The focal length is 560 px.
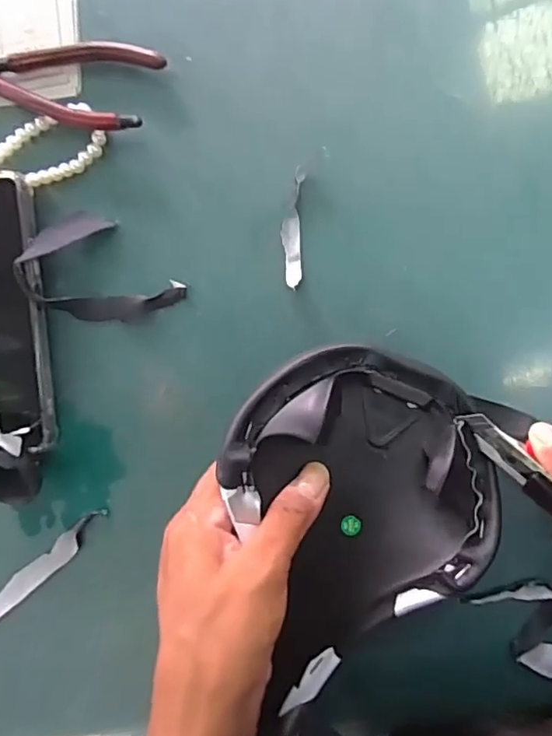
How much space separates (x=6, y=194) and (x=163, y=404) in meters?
0.15

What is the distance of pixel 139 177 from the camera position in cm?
35.5

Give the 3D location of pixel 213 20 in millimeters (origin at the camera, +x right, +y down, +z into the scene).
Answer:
(-37, -211, 338)

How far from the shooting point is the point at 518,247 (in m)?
0.30

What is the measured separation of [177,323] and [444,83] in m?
0.21

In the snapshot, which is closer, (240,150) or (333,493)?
(333,493)

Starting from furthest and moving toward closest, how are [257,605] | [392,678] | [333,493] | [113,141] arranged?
[113,141]
[392,678]
[333,493]
[257,605]

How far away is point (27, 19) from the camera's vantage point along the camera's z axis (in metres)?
0.38

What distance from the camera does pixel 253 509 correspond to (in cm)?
26.7

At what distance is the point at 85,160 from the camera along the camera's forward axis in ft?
1.18

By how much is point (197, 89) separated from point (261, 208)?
85 mm

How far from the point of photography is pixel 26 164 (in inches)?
15.03

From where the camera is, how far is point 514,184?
30.1 cm

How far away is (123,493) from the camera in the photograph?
0.36 metres

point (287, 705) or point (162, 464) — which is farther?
point (162, 464)

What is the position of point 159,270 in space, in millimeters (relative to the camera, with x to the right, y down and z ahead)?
(-69, -60, 352)

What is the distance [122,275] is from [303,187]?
0.408 ft

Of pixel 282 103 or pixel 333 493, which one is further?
pixel 282 103

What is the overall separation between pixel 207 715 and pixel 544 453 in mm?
177

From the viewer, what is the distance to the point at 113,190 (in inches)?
14.28

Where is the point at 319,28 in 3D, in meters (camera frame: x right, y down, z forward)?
(0.026, -0.203, 0.323)

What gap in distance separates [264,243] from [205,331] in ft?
0.21

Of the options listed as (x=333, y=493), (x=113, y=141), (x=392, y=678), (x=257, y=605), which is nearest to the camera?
(x=257, y=605)
